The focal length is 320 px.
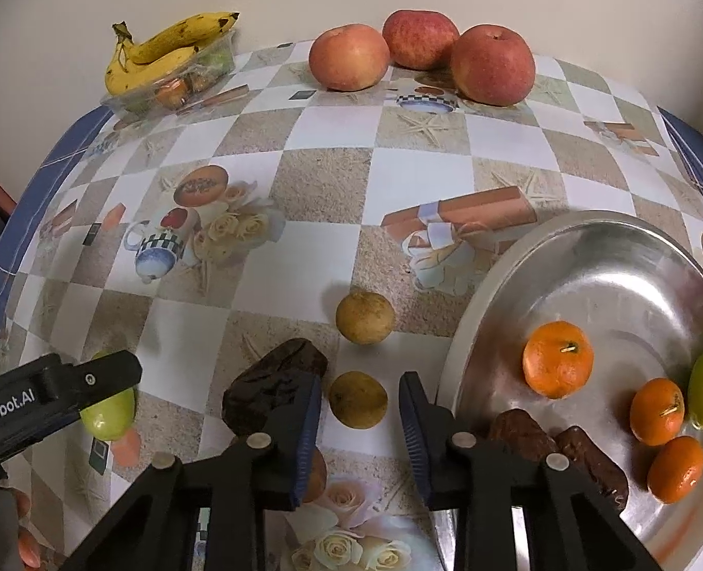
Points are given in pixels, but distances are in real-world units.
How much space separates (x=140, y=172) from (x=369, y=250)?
24.8 cm

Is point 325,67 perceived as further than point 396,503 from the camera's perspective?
Yes

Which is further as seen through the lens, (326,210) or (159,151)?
(159,151)

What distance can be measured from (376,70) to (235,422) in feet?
0.906

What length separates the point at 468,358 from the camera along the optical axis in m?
0.112

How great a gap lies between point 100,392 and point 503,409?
0.605 ft

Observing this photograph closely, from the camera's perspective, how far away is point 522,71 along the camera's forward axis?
183 millimetres

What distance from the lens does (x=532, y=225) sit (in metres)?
0.164

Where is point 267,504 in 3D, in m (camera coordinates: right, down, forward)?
(-0.021, 0.054, 0.063)

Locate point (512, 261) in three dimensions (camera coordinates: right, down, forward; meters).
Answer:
(0.071, -0.011, 0.127)

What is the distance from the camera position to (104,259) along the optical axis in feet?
0.682

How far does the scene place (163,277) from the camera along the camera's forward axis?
18.9 centimetres

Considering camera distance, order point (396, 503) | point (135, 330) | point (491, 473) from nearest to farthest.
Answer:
1. point (491, 473)
2. point (396, 503)
3. point (135, 330)

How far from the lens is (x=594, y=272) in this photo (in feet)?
0.473

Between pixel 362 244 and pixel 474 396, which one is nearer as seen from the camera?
pixel 474 396

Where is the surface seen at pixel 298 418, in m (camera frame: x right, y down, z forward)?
(-0.016, 0.040, 0.089)

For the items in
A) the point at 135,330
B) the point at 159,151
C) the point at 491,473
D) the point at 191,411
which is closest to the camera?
the point at 491,473

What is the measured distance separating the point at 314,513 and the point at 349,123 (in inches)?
9.89

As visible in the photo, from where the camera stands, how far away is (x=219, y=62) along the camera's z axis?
0.968ft

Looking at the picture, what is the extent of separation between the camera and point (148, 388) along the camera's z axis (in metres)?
0.156

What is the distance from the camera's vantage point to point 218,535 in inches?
1.72

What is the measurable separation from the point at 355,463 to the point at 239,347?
8.5cm

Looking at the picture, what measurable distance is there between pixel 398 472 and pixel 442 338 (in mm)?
68
